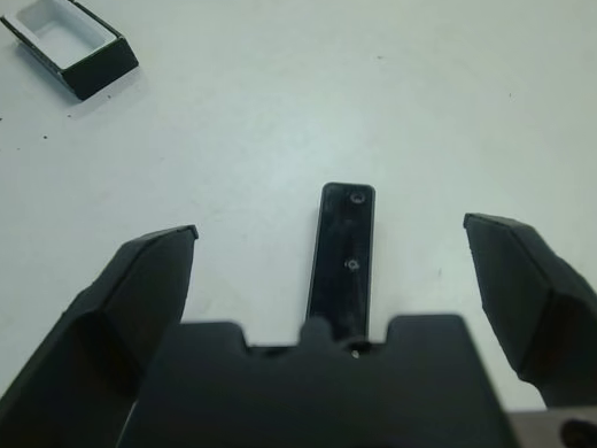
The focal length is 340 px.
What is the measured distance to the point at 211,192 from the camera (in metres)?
0.204

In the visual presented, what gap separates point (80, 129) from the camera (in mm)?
238

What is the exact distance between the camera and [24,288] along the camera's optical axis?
0.609 feet

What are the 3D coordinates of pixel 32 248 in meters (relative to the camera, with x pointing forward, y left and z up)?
(0.197, 0.145, -0.014)

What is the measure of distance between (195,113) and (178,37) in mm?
84

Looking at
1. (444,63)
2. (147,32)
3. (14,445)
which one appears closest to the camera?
(14,445)

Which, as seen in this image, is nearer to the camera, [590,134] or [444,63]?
[590,134]

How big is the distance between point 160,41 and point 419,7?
0.669ft

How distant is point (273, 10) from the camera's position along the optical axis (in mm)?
283

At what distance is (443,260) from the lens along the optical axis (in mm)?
171

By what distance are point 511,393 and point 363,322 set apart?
0.239 ft

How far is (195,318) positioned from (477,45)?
265 millimetres

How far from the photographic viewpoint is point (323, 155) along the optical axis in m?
0.210

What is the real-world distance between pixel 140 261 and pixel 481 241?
96 mm

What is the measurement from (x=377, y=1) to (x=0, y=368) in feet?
1.119

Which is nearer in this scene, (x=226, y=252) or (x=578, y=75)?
(x=226, y=252)

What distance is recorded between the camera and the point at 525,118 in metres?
0.210

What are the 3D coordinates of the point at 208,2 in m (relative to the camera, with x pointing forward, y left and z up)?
(0.295, 0.073, 0.181)

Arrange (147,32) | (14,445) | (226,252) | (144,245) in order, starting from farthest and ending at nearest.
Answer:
(147,32)
(226,252)
(144,245)
(14,445)

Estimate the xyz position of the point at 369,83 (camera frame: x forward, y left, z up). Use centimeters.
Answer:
(23.6, -4.9, 9.7)

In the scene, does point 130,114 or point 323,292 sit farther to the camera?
point 130,114

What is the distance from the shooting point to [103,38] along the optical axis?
9.70 inches

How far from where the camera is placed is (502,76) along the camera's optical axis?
0.229 meters
